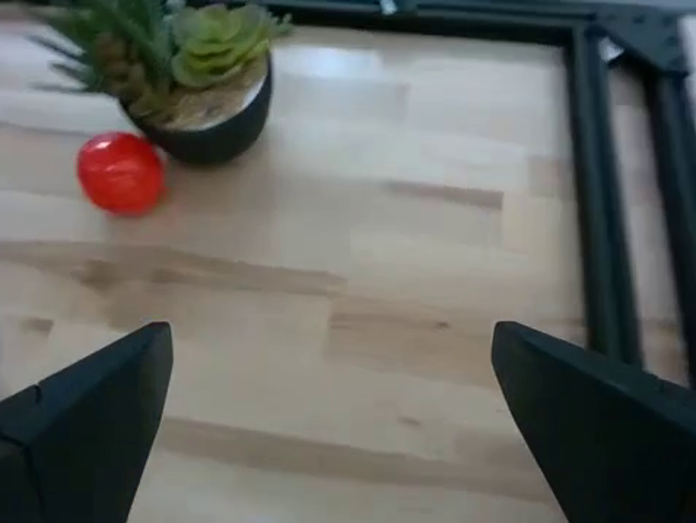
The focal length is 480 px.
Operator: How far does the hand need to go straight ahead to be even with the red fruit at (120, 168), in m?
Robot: 0.204 m
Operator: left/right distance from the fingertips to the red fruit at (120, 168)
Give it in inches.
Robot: left 4.9 in
